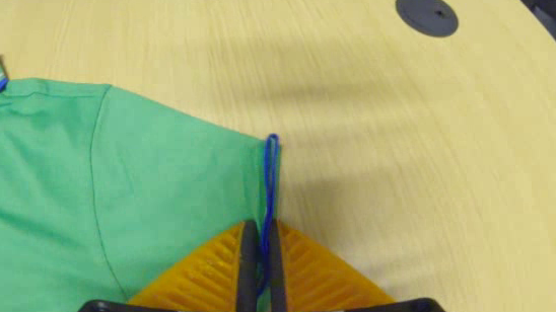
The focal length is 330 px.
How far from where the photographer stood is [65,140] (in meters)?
0.161

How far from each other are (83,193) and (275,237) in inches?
4.13

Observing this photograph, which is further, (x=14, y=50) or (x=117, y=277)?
(x=14, y=50)

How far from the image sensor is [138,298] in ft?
0.273

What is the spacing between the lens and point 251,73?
18.4cm

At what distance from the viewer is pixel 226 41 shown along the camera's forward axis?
0.192 metres

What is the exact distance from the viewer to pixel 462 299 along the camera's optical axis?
0.141 m

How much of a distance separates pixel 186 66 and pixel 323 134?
0.093 meters

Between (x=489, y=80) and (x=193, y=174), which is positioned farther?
(x=489, y=80)

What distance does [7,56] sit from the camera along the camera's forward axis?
0.180 metres

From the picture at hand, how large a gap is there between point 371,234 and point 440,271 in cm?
4.8

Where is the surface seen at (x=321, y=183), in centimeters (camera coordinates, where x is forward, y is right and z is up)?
(16.3, 2.2, -1.6)

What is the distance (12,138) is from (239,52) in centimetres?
16.2

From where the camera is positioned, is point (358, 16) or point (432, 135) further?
point (358, 16)

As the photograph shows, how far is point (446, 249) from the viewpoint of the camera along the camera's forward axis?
0.152 meters

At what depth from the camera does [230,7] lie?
7.99 inches

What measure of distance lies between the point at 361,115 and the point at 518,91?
134 millimetres

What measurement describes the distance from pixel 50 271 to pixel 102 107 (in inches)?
4.51

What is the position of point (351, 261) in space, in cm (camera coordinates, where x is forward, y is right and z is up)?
(15.0, 3.6, -6.0)

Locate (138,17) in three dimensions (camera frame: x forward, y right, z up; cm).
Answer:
(19.6, -10.0, 10.8)

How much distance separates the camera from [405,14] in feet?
0.683
